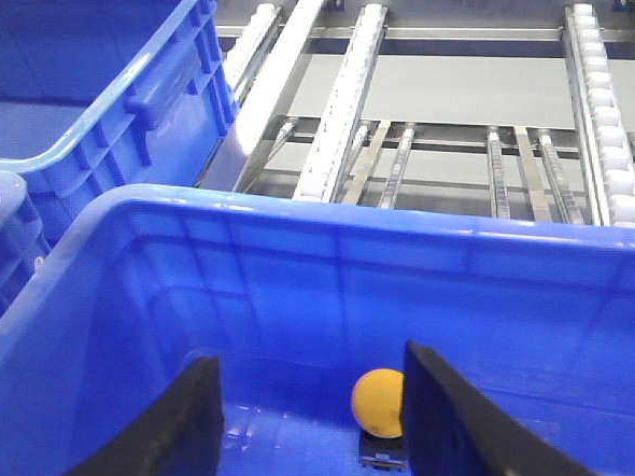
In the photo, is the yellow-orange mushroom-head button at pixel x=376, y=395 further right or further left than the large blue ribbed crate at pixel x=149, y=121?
right
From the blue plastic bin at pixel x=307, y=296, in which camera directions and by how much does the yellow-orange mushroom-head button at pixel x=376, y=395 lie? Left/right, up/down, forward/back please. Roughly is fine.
right: 0.04 m / down: 0.05 m / back: 0.03 m
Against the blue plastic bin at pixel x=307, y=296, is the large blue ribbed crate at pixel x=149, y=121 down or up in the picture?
up
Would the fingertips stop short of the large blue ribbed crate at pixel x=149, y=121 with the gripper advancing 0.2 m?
yes
